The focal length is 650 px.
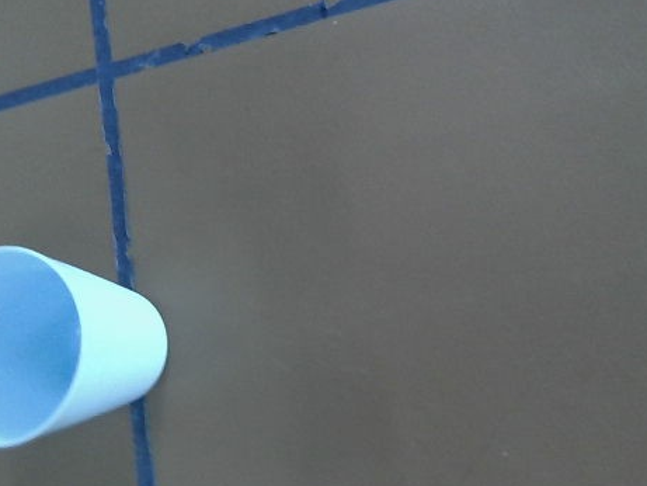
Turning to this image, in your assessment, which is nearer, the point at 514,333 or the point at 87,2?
the point at 514,333

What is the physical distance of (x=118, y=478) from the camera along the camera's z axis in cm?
32.4

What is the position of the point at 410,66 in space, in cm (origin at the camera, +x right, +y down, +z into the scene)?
(4.3, -8.7, 32.1)

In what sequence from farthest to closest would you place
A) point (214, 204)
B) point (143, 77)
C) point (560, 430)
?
point (143, 77) > point (214, 204) > point (560, 430)

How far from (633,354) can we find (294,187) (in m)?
0.175

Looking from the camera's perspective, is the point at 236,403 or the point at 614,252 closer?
the point at 614,252

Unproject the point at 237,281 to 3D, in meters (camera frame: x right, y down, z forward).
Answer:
(-0.043, 0.019, 0.327)

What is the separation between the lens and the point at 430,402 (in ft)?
0.957

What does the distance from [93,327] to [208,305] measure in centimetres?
7.3

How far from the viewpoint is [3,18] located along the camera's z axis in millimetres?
393

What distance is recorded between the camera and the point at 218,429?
316 millimetres

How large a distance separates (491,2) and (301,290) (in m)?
0.168

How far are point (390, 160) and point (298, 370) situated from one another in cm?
11.1

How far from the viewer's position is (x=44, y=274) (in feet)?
0.964

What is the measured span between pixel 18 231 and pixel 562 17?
0.997 ft

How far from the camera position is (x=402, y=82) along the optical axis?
32.1 cm

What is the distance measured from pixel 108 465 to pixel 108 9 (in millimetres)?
248

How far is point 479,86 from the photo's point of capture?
0.310m

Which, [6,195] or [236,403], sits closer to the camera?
[236,403]

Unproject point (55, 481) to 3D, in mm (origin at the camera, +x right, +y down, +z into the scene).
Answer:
(-136, 121, 333)

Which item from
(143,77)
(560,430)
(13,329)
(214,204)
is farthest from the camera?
(143,77)

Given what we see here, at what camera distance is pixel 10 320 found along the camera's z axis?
0.995ft

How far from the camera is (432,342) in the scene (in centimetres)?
29.6
